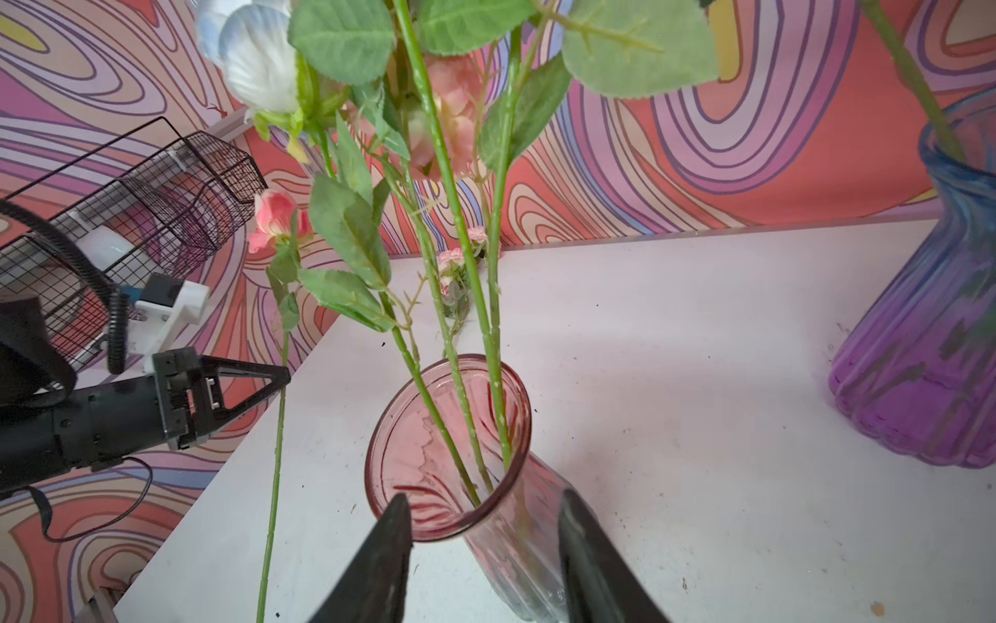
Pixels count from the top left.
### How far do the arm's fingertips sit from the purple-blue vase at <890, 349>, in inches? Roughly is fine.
13

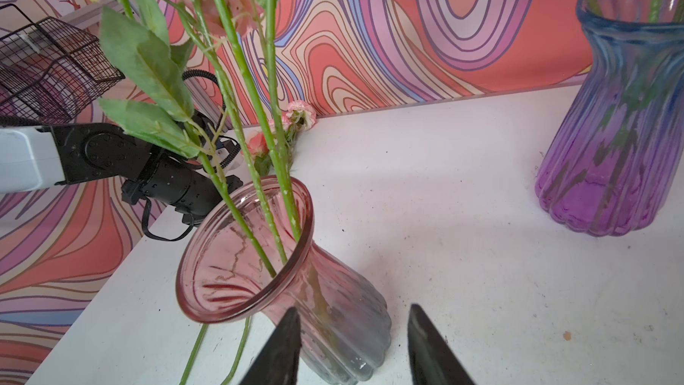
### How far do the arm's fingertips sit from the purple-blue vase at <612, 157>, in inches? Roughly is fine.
11

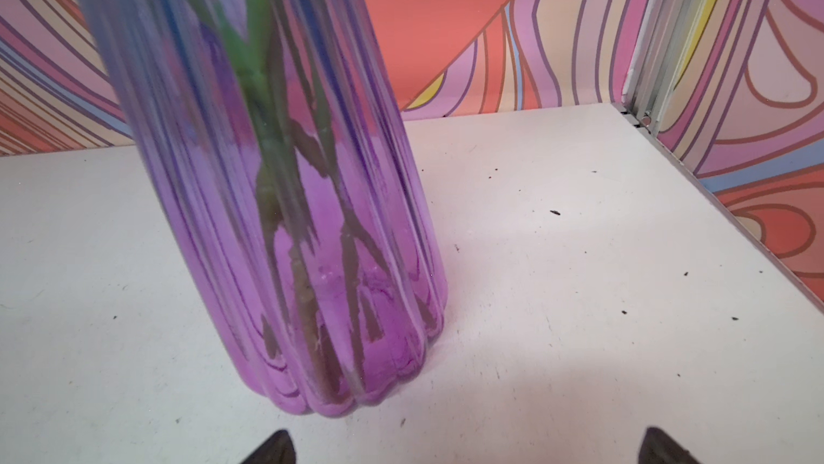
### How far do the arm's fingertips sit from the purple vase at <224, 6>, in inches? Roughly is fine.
4

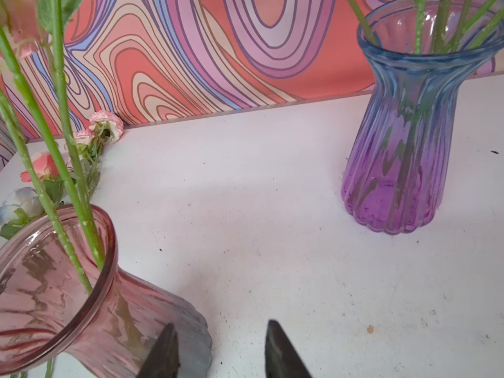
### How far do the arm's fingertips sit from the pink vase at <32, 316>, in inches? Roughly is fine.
6

